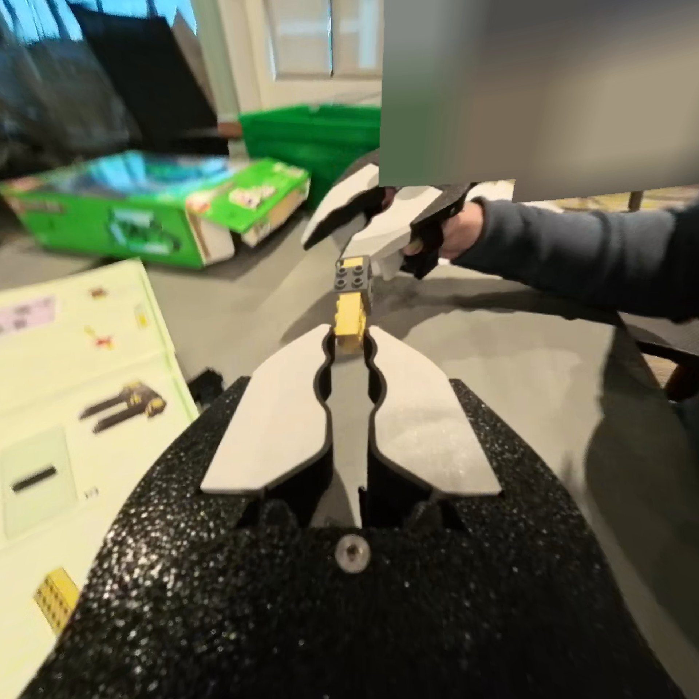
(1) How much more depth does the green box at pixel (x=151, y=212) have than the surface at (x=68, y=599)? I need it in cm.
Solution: ~18.6 centimeters
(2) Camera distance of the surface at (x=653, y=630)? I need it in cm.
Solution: ~13.2 centimeters
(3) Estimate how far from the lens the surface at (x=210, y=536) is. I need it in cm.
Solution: ~5.5 centimeters
